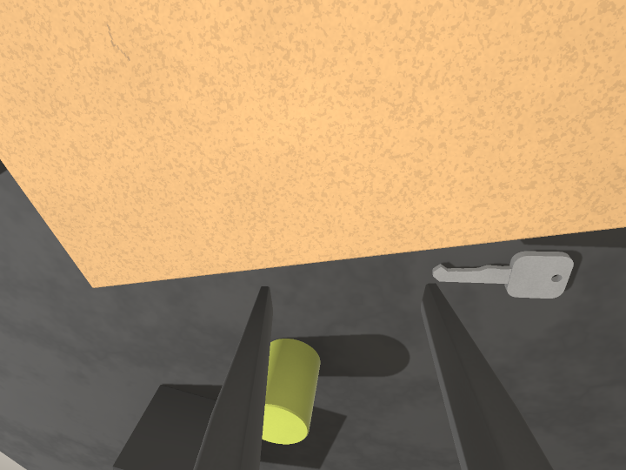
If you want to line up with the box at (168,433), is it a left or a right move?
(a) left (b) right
a
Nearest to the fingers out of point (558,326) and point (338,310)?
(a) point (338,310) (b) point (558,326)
a
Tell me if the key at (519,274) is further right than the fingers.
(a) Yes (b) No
a
